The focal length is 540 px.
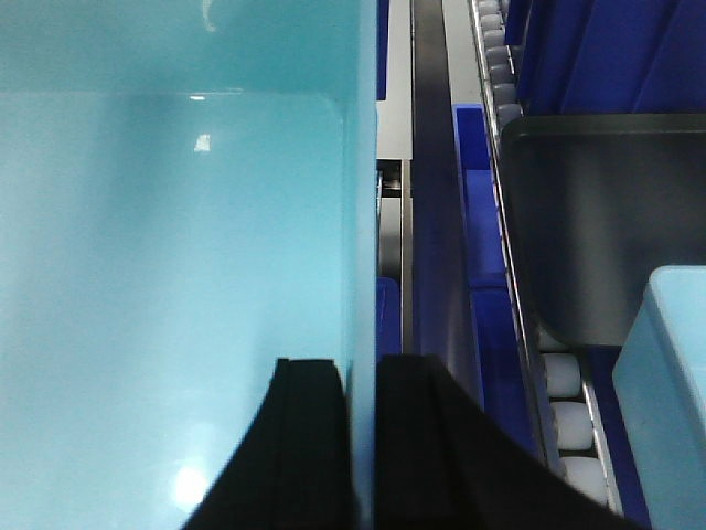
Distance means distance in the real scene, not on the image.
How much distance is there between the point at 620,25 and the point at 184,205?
383mm

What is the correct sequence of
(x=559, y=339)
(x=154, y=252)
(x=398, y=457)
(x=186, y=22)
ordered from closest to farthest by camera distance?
(x=398, y=457)
(x=154, y=252)
(x=186, y=22)
(x=559, y=339)

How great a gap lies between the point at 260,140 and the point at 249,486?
0.149 meters

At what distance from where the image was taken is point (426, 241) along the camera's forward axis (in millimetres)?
379

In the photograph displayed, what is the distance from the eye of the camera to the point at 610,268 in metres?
0.405

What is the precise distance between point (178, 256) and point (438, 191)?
250 millimetres

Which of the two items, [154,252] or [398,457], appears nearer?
[398,457]

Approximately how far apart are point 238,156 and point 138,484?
126 millimetres

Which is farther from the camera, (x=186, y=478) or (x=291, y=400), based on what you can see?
(x=186, y=478)

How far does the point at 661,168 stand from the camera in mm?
458

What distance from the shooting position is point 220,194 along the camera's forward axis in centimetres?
19.9

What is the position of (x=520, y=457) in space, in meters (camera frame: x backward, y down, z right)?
(-0.077, 0.029, 0.023)

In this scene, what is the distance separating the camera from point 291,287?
0.198 meters

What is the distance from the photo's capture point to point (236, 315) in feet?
0.634

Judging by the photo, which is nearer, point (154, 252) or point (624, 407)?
point (154, 252)

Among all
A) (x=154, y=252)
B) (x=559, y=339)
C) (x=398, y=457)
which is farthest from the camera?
(x=559, y=339)

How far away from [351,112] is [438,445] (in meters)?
0.195

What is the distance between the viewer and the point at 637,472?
0.329 metres

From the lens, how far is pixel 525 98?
514 mm

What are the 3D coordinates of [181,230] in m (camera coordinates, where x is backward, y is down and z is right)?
(-0.195, -0.006, -0.061)

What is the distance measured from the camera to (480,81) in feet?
1.865

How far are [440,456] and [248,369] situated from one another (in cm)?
13.5

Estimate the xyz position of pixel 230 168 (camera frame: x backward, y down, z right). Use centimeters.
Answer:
(-20.1, -2.9, -4.5)
